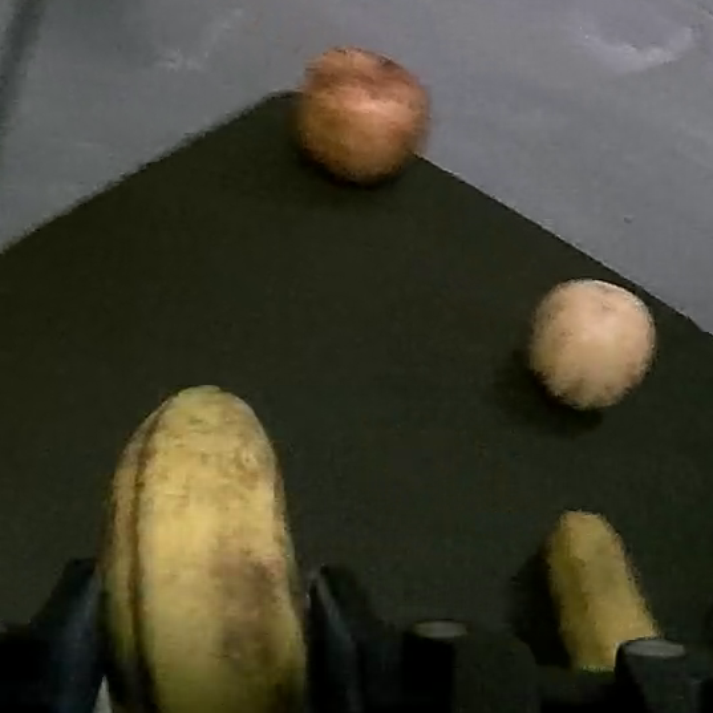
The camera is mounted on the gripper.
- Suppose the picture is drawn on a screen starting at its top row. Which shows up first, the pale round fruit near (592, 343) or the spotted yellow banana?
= the pale round fruit
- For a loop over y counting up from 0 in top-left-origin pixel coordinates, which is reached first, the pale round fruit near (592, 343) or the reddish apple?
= the reddish apple
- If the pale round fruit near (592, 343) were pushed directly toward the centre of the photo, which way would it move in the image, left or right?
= left
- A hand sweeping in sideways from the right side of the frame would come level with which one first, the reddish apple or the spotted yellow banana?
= the reddish apple
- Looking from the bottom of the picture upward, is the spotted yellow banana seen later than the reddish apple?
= no
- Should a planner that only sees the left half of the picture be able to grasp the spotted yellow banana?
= yes
